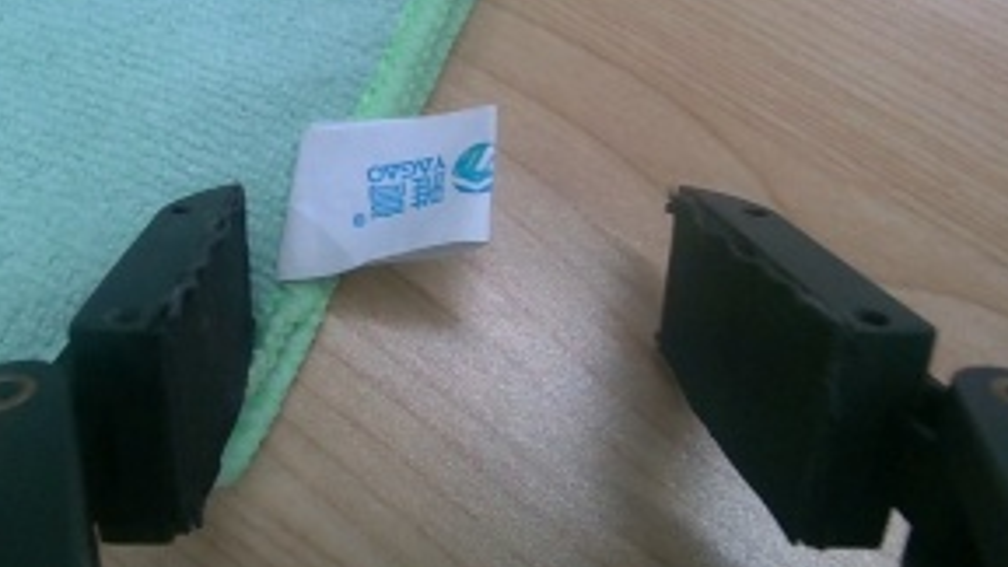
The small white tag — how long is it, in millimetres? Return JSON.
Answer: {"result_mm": 30}
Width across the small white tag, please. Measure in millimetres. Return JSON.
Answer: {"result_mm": 21}
